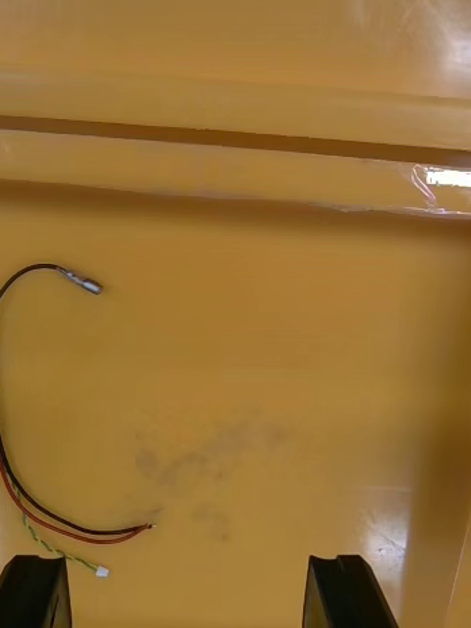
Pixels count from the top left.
Is point (339, 435) more than 6 in from where the picture was taken? Return a boolean.
Answer:
True
What's the as-the-crow-flies distance from point (52, 52) to point (19, 290) in inches?
Answer:
4.0 in.
Distance from point (418, 496) to point (14, 512) in inches?
Answer:
8.1 in.
What distance separates point (401, 383) from the camera in inches?
Answer:
10.4 in.
Based on this photo, what's the distance between point (43, 422) and point (401, 383) in inches?
Answer:
6.8 in.
please estimate depth for point (43, 422)
Give it in inches.
Answer:
9.9 in.
I want to know how far point (418, 496) is from the camera. Give it in inches.
Answer:
11.1 in.
At what distance from the camera does point (19, 290) appear in inches?
Answer:
9.3 in.
